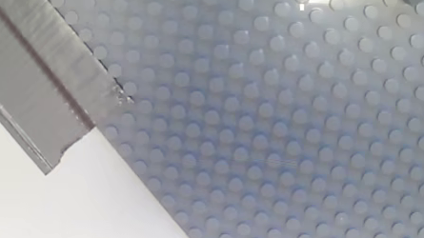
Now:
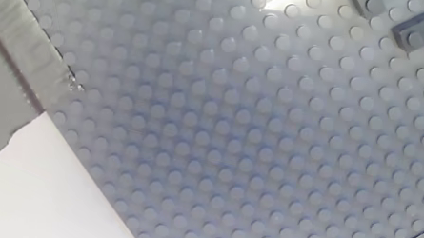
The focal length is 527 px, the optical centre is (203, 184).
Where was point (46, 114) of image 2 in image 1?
[96, 129]
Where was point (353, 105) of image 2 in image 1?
[409, 96]
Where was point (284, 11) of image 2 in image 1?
[329, 4]
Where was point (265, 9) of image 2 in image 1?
[309, 3]
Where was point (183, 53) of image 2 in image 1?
[231, 56]
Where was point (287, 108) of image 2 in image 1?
[343, 104]
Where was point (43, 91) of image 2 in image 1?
[91, 106]
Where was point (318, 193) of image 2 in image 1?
[382, 190]
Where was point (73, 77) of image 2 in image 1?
[121, 89]
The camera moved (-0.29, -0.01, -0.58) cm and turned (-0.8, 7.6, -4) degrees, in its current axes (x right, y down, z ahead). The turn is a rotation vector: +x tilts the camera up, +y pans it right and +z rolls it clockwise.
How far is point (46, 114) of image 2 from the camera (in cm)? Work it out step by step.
In image 1: (96, 129)
Lens distortion: too large to triangulate
Depth by eye: about 18.3 cm
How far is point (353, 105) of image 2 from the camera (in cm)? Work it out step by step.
In image 1: (409, 96)
Lens distortion: too large to triangulate
Depth by eye: about 17.4 cm
